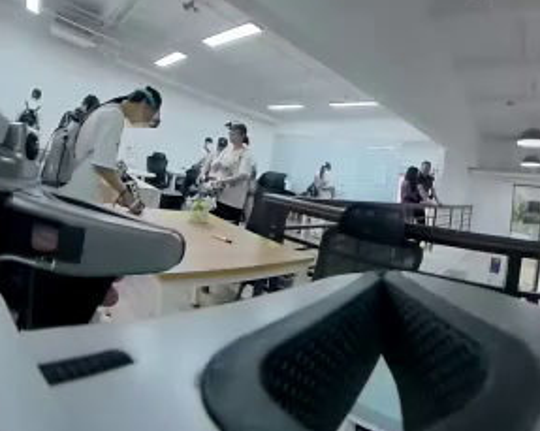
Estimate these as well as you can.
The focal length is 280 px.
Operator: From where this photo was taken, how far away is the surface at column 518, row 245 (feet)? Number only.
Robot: 2.8
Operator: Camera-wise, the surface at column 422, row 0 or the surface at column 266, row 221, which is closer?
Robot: surface at column 266, row 221
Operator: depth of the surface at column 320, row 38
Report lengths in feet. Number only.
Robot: 5.7
